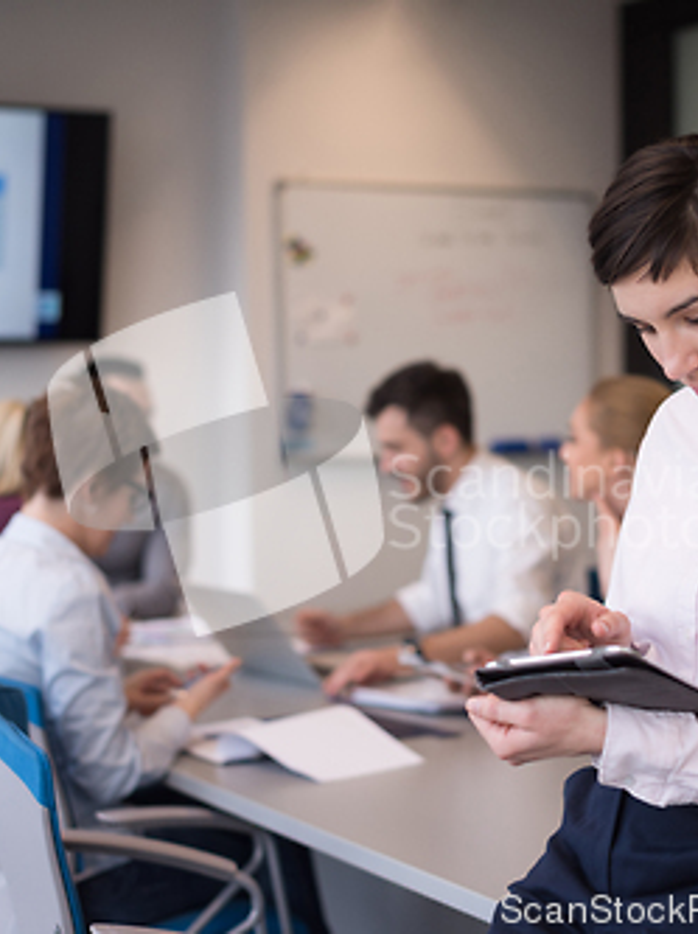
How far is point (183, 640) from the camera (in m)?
3.27
